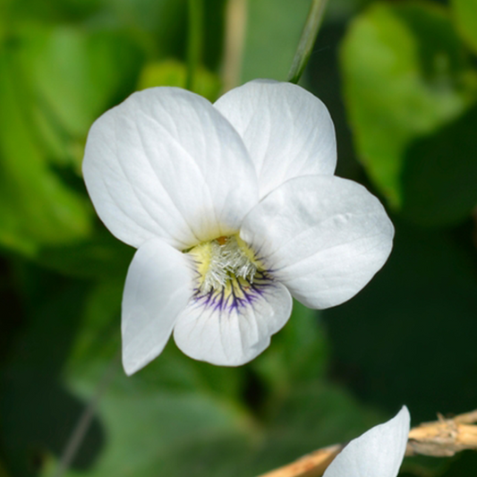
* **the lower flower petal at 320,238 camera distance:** 6.3cm
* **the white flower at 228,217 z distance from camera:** 6.5cm
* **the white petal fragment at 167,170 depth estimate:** 6.3cm
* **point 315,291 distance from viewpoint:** 6.4cm
